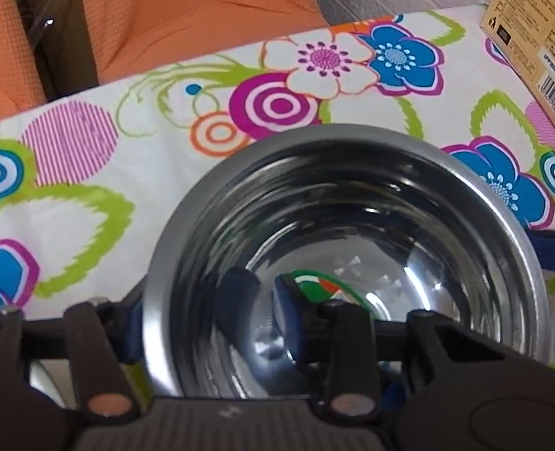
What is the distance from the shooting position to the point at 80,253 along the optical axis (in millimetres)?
167

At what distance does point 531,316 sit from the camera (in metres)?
0.125

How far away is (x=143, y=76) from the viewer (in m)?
0.218

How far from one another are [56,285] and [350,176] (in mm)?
130

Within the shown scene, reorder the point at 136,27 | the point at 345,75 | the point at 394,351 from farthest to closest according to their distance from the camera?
1. the point at 136,27
2. the point at 345,75
3. the point at 394,351

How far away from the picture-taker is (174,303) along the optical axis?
0.382 ft

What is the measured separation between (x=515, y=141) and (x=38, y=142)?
0.284m

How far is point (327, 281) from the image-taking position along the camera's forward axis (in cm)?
16.6

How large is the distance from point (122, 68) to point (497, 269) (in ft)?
1.847

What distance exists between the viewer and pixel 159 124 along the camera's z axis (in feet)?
0.669

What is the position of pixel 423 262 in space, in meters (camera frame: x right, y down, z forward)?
(0.062, 0.016, 0.167)

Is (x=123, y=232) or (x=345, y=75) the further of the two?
(x=345, y=75)

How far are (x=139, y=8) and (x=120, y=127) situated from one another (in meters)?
0.449

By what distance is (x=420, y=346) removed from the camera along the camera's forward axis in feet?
0.277

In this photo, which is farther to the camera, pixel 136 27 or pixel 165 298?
pixel 136 27

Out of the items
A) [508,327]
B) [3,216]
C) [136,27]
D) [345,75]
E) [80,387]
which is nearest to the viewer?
[80,387]

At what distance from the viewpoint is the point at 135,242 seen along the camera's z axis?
6.82 inches

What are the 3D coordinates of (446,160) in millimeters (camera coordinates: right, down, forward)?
(66, -23, 150)

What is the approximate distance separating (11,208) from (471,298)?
0.211 m

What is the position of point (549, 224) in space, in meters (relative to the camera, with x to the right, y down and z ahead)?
(0.160, 0.004, 0.205)

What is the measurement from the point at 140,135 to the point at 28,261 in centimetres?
8.5

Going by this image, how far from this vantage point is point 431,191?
0.508 ft

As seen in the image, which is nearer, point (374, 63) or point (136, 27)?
point (374, 63)
